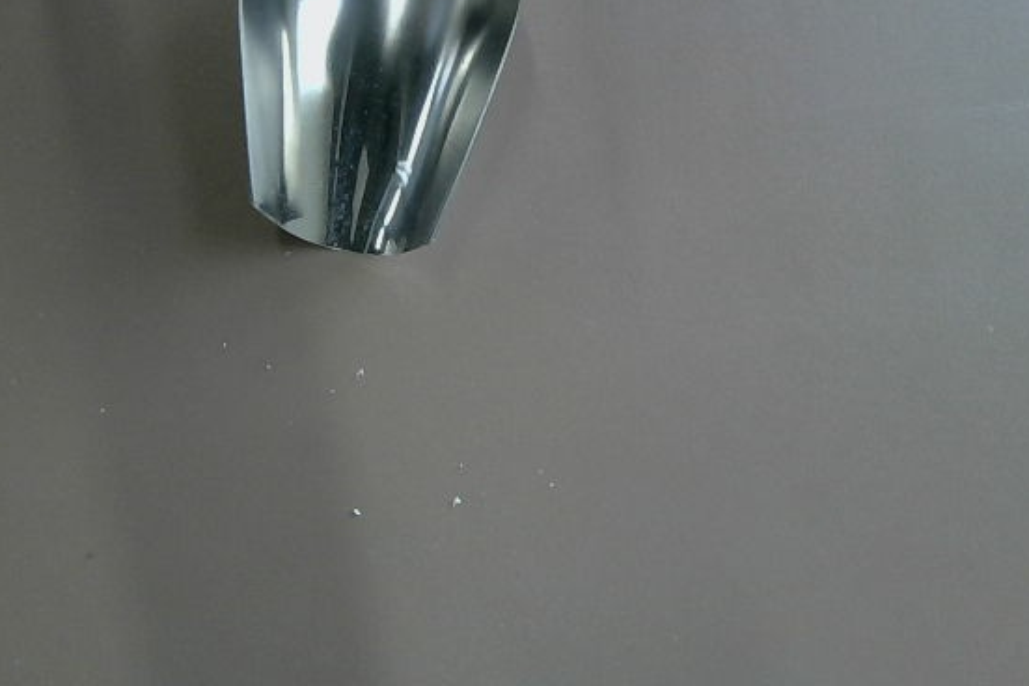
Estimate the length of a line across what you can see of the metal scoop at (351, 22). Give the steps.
Real size: about 9.4 cm
Endpoints: (241, 22), (513, 22)
Size in pixels = 513 - 241 = 272 px
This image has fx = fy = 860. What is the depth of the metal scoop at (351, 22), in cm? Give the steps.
Distance = focal length * real size / size in pixels = 860 * 9.4 / 272 = 29.7 cm
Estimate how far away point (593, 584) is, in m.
0.340
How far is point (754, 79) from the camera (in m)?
0.334
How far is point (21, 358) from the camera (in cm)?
33.4
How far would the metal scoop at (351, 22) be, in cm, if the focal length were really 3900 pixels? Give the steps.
Distance = focal length * real size / size in pixels = 3900 * 9.4 / 272 = 134.8 cm
